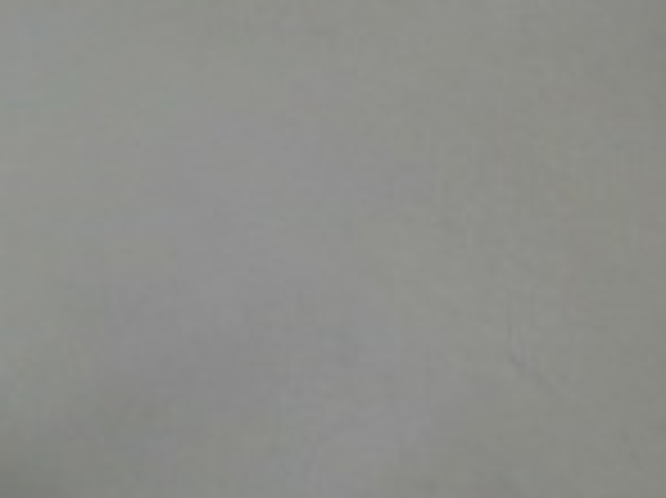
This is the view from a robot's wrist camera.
- How much distance lies between the surface at (265, 269) and the surface at (446, 106), point to point? Round it.
- It's about 4 in.
- How much distance lies between the surface at (636, 364) and the surface at (124, 328), point to point? Round it.
- It's about 5 in.
- How much distance lies between the surface at (500, 142) and the surface at (609, 282), point to point? Round it.
- It's about 2 in.
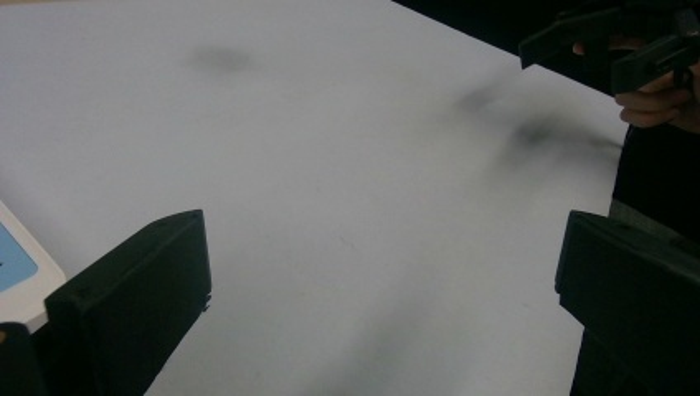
- How much distance lies between the surface at (299, 296) and the surface at (17, 202), point to point? Round it.
- It's about 6 in.
- How much distance lies between the surface at (65, 117) and the surface at (281, 159), point to point? Round it.
- It's about 6 in.
- How much distance lies between the surface at (370, 335) and the surface at (555, 348), point to point? Round it.
- It's about 4 in.
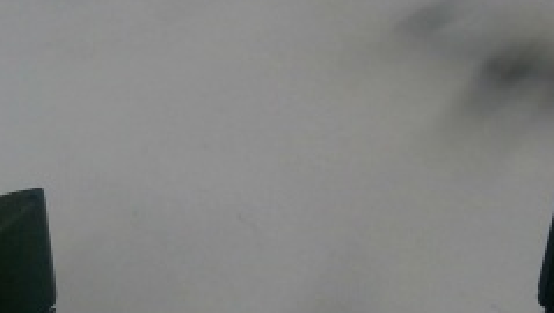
- How much distance lies between the surface at (531, 82) and the surface at (455, 253), point to point? Round it.
- It's about 8 in.
- How much distance lies between the surface at (10, 277) and the surface at (98, 149), point to point? Round it.
- It's about 6 in.
- How much distance lies between the surface at (242, 223) and the surface at (82, 179), point to point? Round it.
- It's about 3 in.
